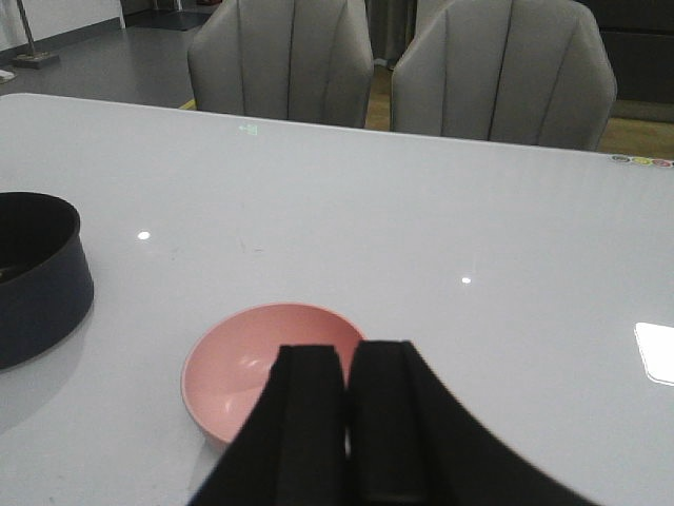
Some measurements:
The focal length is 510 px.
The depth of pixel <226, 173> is 762 mm.
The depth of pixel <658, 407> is 409 mm.
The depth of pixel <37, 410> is 406 mm.
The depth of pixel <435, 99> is 1154 mm.
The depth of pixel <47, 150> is 858 mm.
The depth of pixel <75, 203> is 697 mm.
